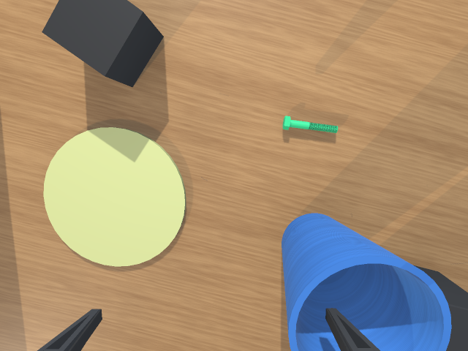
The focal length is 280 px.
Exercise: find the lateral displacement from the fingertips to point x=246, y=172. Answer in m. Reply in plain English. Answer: To be in line with point x=246, y=172, the fingertips should slide 0.017 m to the right.
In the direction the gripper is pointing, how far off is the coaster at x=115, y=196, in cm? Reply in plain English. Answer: The coaster at x=115, y=196 lies ahead of the gripper tips, along the gripper axis, by 7.9 cm.
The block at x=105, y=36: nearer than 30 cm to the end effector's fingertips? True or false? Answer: true
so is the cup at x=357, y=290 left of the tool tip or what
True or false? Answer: false
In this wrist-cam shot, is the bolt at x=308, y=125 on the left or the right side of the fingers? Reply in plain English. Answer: The side of the gripper that the bolt at x=308, y=125 is on is the right.
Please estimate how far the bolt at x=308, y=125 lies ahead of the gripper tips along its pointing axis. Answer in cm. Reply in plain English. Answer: To be level with the bolt at x=308, y=125, the gripper must still advance 7.4 cm.
